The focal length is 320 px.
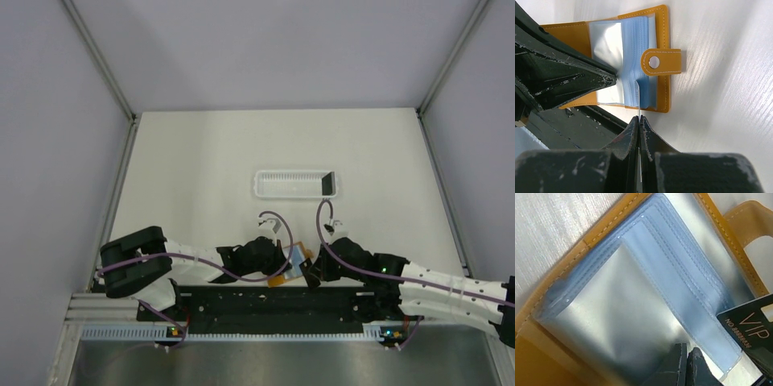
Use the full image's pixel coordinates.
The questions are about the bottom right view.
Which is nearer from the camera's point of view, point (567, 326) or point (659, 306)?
point (567, 326)

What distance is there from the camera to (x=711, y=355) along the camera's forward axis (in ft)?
0.51

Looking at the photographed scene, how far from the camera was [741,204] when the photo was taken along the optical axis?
162 millimetres

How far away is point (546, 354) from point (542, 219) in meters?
0.05

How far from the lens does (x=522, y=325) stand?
0.11m

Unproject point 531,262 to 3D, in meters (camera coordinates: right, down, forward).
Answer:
(-0.039, -0.010, 0.121)

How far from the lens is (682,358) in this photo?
122mm

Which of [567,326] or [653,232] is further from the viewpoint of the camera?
[653,232]

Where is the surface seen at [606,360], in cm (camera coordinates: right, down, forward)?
(-1.4, 2.7, 12.2)

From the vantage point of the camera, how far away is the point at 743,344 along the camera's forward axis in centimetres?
16.5

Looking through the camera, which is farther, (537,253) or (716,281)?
(716,281)

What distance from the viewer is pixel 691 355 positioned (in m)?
0.12

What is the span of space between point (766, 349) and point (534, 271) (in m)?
0.12

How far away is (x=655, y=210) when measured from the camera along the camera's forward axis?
0.14 m

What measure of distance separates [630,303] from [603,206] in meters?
0.04

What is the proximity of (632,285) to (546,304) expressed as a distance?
32 mm

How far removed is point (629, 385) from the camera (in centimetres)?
12.7

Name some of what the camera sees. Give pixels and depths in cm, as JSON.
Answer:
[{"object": "orange card holder", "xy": [538, 363], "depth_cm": 11.2}]
